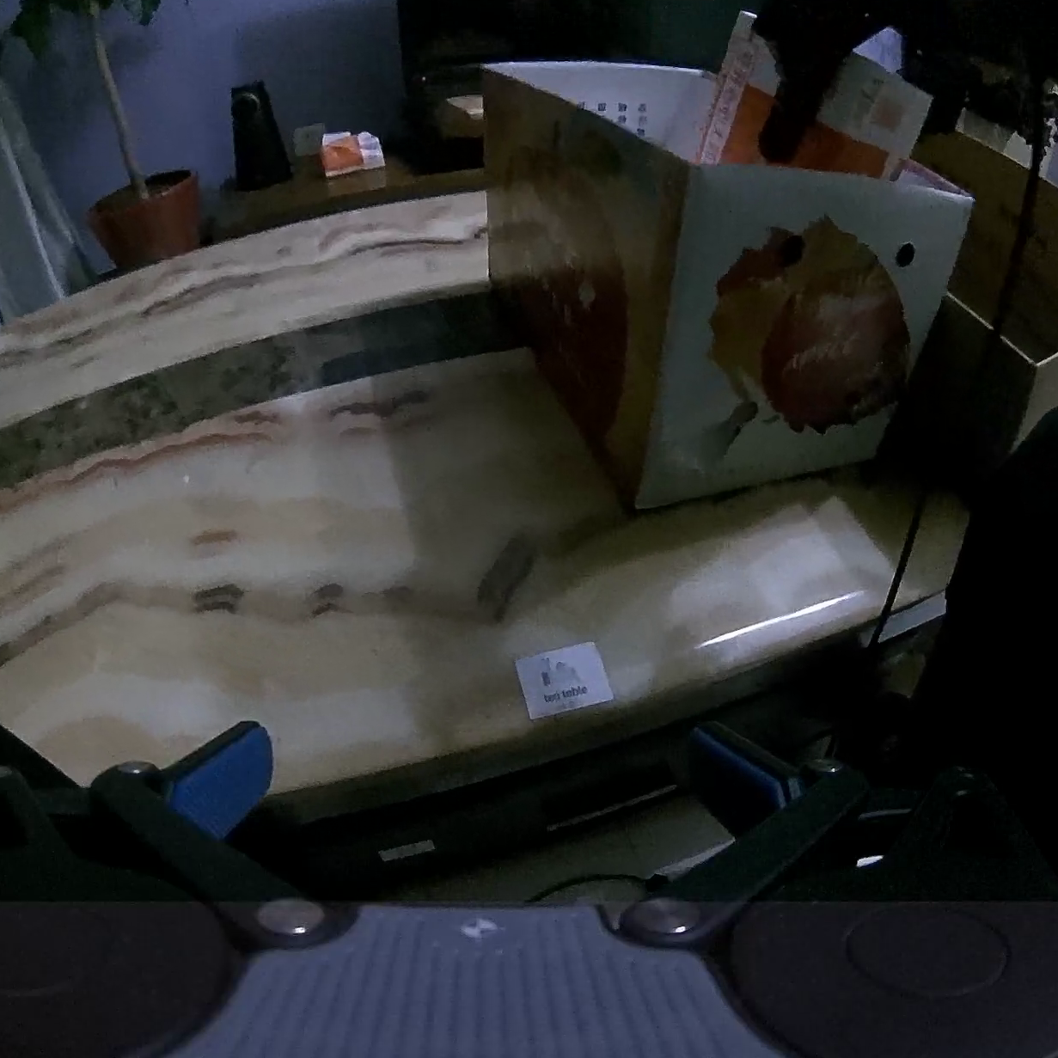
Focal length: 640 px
**Give me the width of the small white card at (563,679), please. In centimetres, please.**
4.3

**Guess how far the potted plant at (148,222) is from the lens. In centimetres, please.**
98.2

